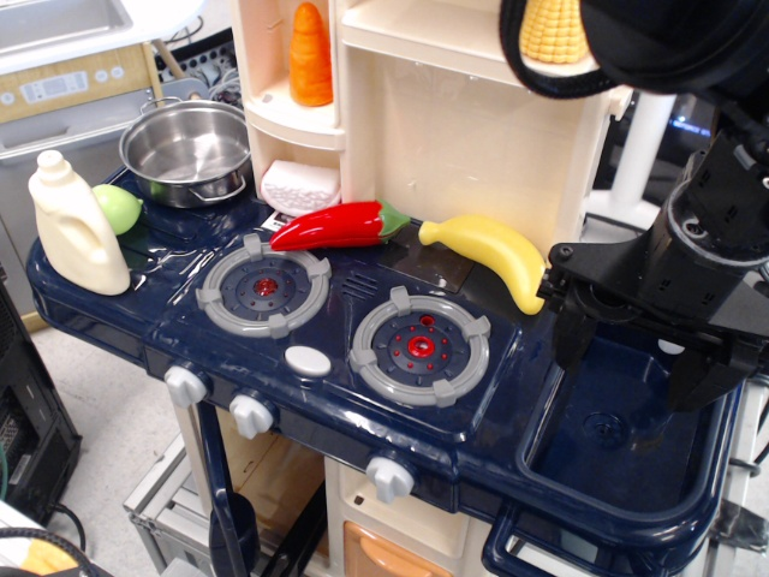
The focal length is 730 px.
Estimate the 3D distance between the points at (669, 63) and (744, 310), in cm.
17.1
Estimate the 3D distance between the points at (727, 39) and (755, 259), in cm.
12.3
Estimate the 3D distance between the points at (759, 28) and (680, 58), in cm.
1.5
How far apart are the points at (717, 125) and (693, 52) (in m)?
0.106
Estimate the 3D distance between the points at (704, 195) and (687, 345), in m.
0.085
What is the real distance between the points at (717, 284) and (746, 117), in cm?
10.0
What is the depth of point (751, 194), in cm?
22.7
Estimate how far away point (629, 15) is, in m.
0.139
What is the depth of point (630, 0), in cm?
13.7
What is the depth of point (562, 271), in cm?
30.6
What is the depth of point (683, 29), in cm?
14.7
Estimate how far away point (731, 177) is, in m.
0.234
